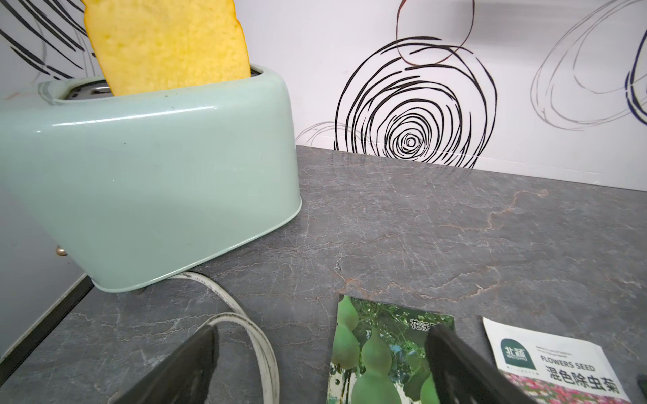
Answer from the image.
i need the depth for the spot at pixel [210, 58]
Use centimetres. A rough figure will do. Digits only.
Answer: 19
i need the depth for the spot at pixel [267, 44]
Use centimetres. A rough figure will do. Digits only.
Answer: 42
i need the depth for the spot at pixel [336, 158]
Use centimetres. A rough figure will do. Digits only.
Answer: 45
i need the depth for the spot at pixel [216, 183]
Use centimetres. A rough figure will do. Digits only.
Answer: 21
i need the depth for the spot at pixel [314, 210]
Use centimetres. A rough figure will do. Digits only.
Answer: 33
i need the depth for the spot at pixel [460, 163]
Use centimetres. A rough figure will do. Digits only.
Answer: 49
